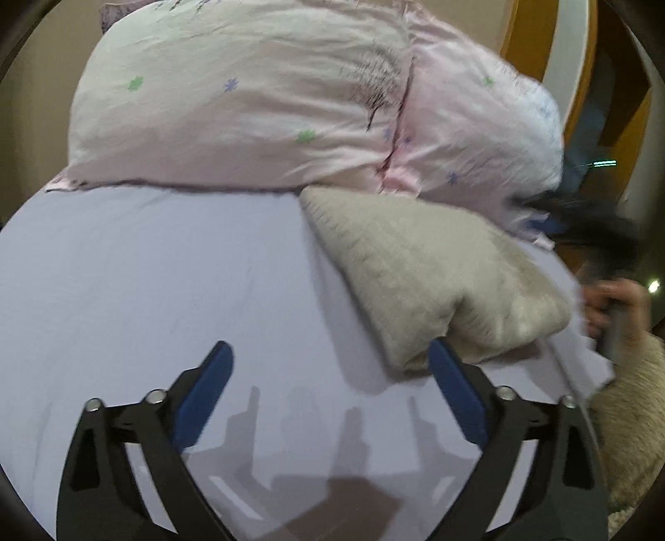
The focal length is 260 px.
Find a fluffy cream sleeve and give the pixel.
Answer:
[631,415]

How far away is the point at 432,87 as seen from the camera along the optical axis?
11.83 inches

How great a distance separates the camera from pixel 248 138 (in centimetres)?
25.7

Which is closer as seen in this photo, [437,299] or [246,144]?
[437,299]

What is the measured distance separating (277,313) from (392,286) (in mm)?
86

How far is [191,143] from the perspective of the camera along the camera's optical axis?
24.1cm

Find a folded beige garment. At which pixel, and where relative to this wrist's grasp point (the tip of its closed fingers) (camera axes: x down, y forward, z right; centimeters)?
(432,275), offset (-3.4, 0.1, 5.5)

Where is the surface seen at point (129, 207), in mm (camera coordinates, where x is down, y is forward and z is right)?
(-79, 228, -239)

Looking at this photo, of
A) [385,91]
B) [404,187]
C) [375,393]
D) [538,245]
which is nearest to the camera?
[375,393]

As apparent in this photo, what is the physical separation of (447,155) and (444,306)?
31.4cm

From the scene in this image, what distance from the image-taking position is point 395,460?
0.121 m

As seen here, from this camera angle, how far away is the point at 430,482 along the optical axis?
0.110 metres

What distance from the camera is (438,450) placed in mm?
128

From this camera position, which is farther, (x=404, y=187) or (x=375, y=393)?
(x=404, y=187)

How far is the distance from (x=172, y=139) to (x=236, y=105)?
86 mm

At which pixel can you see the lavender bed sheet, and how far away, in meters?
(145, 282), 0.166 meters

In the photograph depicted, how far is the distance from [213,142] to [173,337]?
0.732 feet

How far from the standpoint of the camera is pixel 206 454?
100mm

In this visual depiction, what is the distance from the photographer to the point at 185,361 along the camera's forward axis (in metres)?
0.135

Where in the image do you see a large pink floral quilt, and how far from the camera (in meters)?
(258,96), 0.236 meters

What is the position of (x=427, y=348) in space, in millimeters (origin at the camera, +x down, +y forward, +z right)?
(42, 135, 55)
